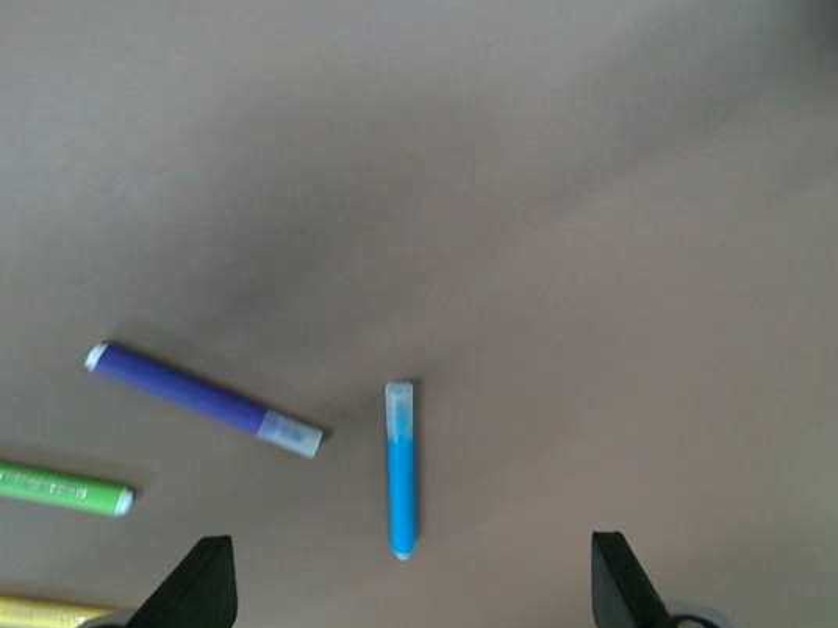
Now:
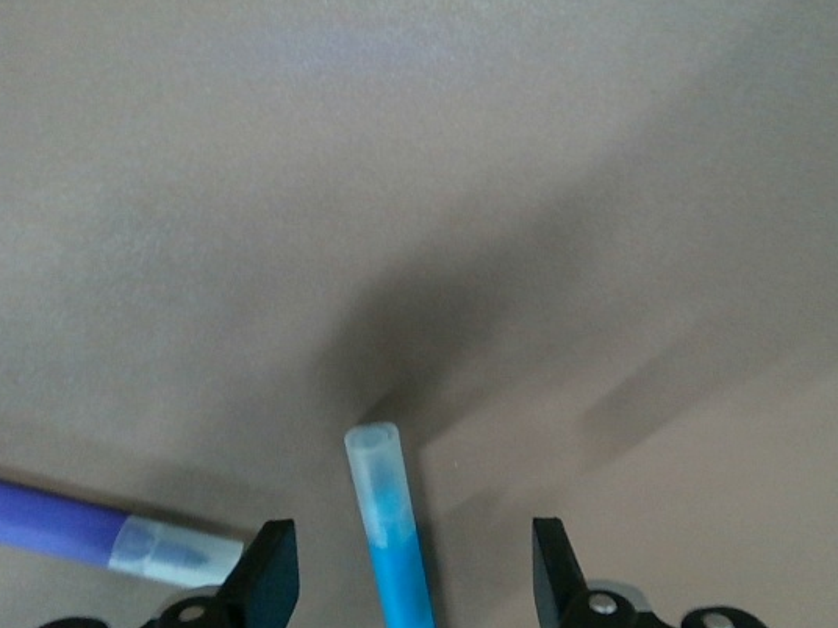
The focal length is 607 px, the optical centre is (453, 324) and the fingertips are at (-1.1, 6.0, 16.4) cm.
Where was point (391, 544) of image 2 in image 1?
[400, 442]
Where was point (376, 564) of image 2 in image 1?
[389, 452]
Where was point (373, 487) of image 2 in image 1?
[396, 414]
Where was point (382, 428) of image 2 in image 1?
[405, 385]
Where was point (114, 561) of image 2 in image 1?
[260, 434]
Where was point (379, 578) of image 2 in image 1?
[390, 460]
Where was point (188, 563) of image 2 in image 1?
[295, 439]
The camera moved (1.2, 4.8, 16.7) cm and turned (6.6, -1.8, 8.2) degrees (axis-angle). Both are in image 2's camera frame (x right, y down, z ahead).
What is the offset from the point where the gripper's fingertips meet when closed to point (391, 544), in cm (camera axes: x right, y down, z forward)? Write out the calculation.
Same point in image 1: (400, 442)
Lens distortion: small
Corrected for the turn = (400, 442) rotated by (-6.6, 1.8, -8.2) degrees = (441, 521)
Shift in x = 441 - 391 = 50 px
Pixels from centre = 441 - 453 = -12 px
Depth = (focal length * move right - pixels from centre * move ahead) / shift = (607 * 1.2 - (-12) * 16.7) / 50 = (728.4 - (-200.4)) / 50 = 928.8 / 50 = 18.6 cm
Right of the camera = (x - centre x) * depth / focal length = (391 - 453) * 18.6 / 607 = -1.9 cm
Down from the camera = (y - centre y) * depth / focal length = (544 - 324) * 18.6 / 607 = 6.7 cm
From the fingertips = (right, down, depth) - fingertips = (-1.9, 6.7, 18.6) - (-1.1, 6.0, 16.4) = (-0.8, 0.7, 2.2) cm
Between the fingers? no
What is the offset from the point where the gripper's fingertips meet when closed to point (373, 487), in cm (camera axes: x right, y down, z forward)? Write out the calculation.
Same point in image 1: (396, 414)
Lens distortion: small
Corrected for the turn = (396, 414) rotated by (-6.6, 1.8, -8.2) degrees = (433, 493)
Shift in x = 433 - 373 = 60 px
Pixels from centre = 433 - 453 = -20 px
Depth = (focal length * move right - pixels from centre * move ahead) / shift = (607 * 1.2 - (-20) * 16.7) / 60 = (728.4 - (-334)) / 60 = 1062.4 / 60 = 17.7 cm
Right of the camera = (x - centre x) * depth / focal length = (373 - 453) * 17.7 / 607 = -2.3 cm
Down from the camera = (y - centre y) * depth / focal length = (487 - 324) * 17.7 / 607 = 4.8 cm
From the fingertips = (right, down, depth) - fingertips = (-2.3, 4.8, 17.7) - (-1.1, 6.0, 16.4) = (-1.2, -1.2, 1.3) cm
Between the fingers? maybe
